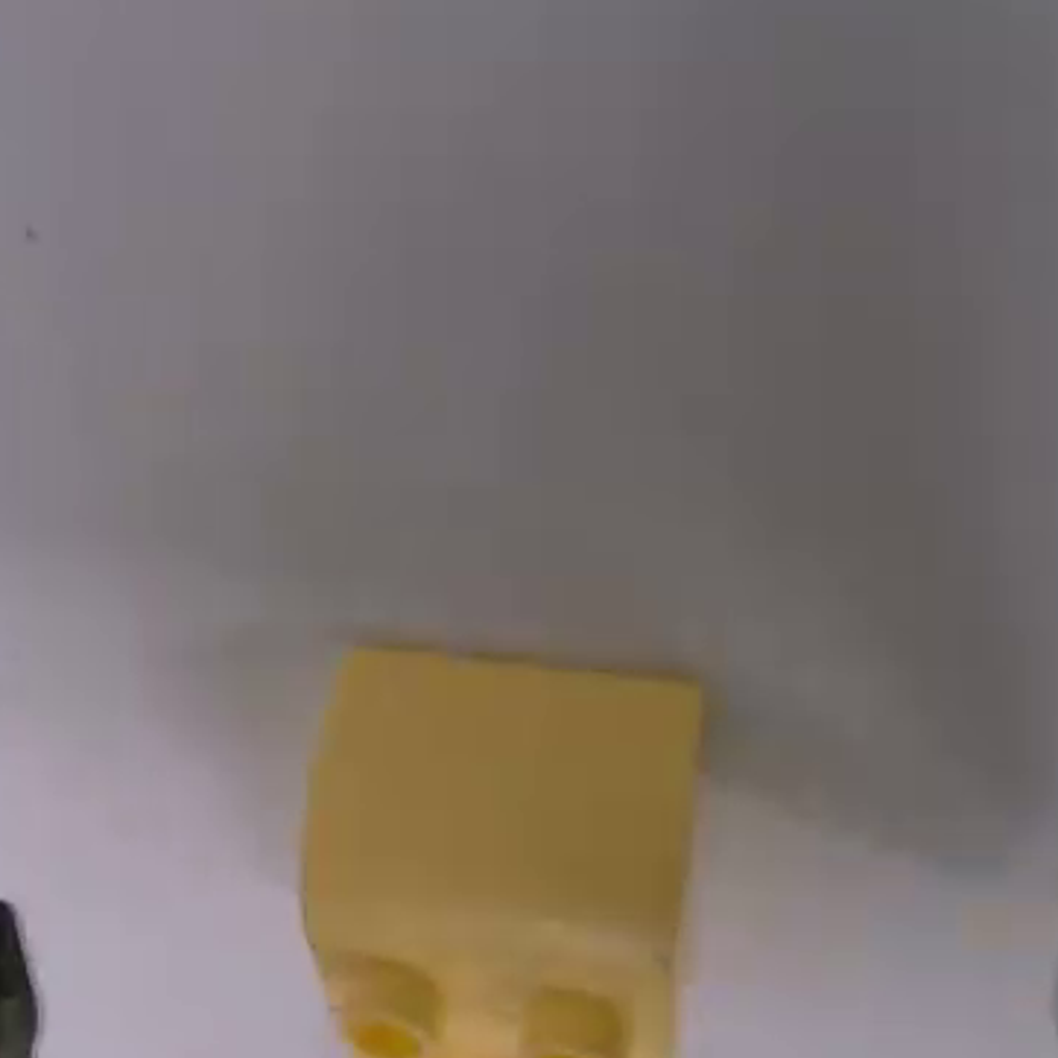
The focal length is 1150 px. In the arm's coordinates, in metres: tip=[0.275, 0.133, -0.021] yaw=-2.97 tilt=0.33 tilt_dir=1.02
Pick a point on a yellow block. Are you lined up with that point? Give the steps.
Yellow block: pixel (501, 825)
Where the gripper would land: (552, 962)
Offset right in the picture ≈ -0.005 m
Offset up in the picture ≈ 0.012 m
Picture right, in the arm's axes = (cos(yaw), sin(yaw)) = (cos(-2.97), sin(-2.97)) = (-0.985, -0.171)
Picture up, in the arm's axes = (-sin(yaw), cos(yaw)) = (0.171, -0.985)
Move = offset right × picture right + offset up × picture up = -0.005 × (-0.985, -0.171) + 0.012 × (0.171, -0.985) = (0.007, -0.011) m
New position = tip + move = (0.275, 0.133) + (0.007, -0.011) = (0.282, 0.122) m
Length of the move = √(0.007² + (-0.011)²) = 0.013 m
Lined up (within 0.02 m)? 0.013 < 0.02, so yes
